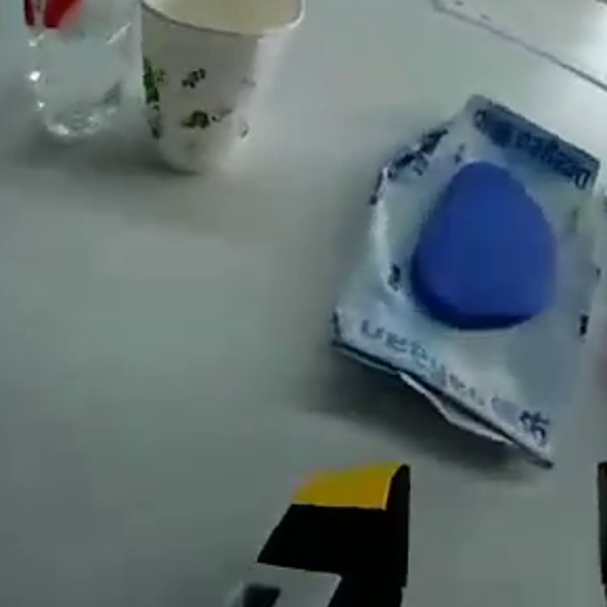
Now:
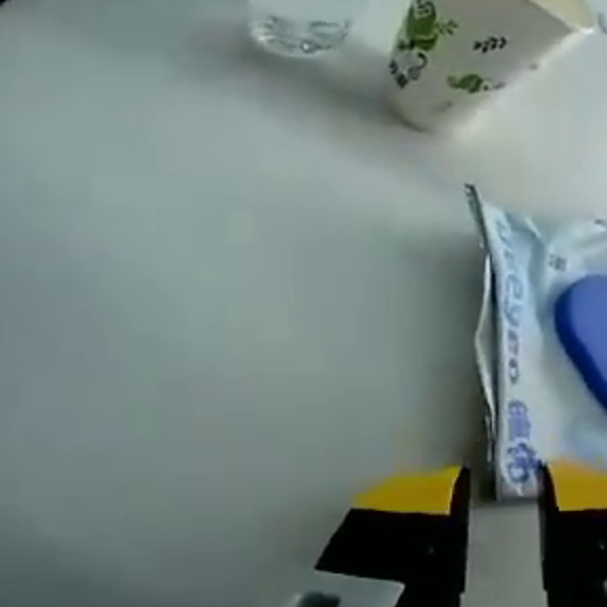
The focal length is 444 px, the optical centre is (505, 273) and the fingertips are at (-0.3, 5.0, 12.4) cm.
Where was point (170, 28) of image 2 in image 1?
out of view
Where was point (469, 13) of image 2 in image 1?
[167, 58]
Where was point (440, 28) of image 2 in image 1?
[156, 79]
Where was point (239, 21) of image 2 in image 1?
[42, 116]
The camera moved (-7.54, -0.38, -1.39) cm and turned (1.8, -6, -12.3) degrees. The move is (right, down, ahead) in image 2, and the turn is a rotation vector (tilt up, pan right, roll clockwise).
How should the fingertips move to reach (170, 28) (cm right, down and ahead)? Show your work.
Match in image 1: out of view, so can't triangulate
Depth ≈ 13.0 cm
Right of the camera ≈ -14.7 cm
Down from the camera ≈ -10.8 cm
Offset = (right, down, depth) - fingertips = (-14.7, -10.8, 13.0) - (-0.3, 5.0, 12.4) = (-14.4, -15.8, 0.6) cm
Between the fingers? no
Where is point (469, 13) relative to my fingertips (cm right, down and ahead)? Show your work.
Match in image 1: (167, 58)
Lens distortion: too large to triangulate
Depth ≈ 13.6 cm
Right of the camera ≈ -1.2 cm
Down from the camera ≈ -9.1 cm
Offset = (right, down, depth) - fingertips = (-1.2, -9.1, 13.6) - (-0.3, 5.0, 12.4) = (-0.9, -14.1, 1.2) cm
Between the fingers? no
